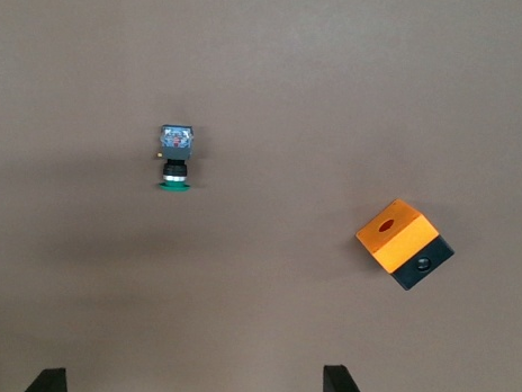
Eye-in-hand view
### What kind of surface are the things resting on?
They are resting on a plain, smooth, greyish-beige surface.

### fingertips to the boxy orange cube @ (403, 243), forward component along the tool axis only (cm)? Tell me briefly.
33.0 centimeters or so.

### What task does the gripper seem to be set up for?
Picking up small objects

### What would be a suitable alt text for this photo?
Two small objects lie apart on a plain surface, with dark gripper tips at the bottom edge.

